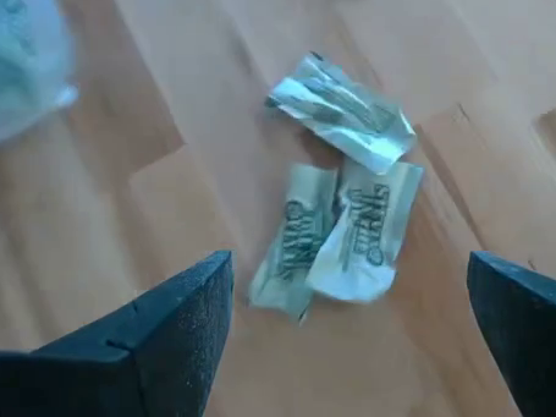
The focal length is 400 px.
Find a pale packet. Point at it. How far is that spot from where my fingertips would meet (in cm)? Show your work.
Where the fingertips would meet: pixel (357, 266), depth ≈ 10.9 cm
Pale packet: pixel (281, 292), depth ≈ 16.1 cm
Ahead = object depth − fingertip depth = 16.1 − 10.9 = 5.2 cm
Right of the fingertips ≈ -2.6 cm
Down from the fingertips ≈ 2.0 cm
Straight-line distance = √(ahead² + right² + down²) = √(5.2² + (-2.6)² + 2.0²) = 6.1 cm
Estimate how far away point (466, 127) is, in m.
0.170
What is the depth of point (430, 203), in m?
0.165
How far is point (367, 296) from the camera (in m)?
0.154
